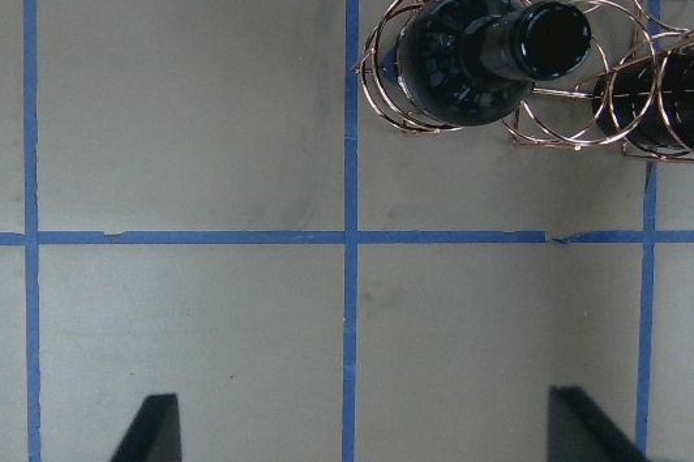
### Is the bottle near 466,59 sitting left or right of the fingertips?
The bottle near 466,59? right.

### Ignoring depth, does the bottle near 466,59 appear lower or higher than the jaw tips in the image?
In the image, the bottle near 466,59 appears higher than the jaw tips.

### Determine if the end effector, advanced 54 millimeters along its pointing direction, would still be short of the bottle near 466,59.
Yes.

